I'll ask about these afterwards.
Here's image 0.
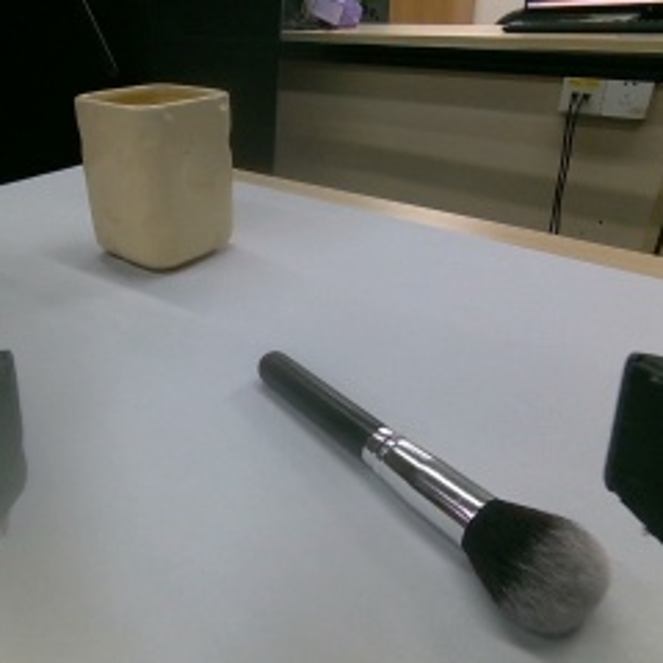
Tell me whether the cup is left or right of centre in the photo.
left
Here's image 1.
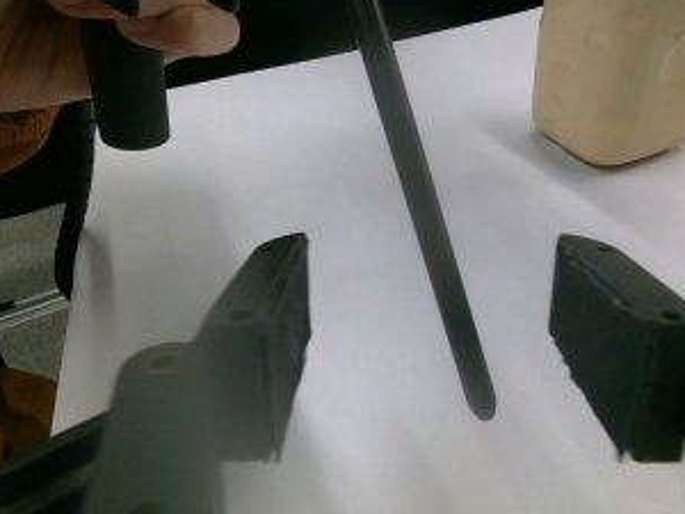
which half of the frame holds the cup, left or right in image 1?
right
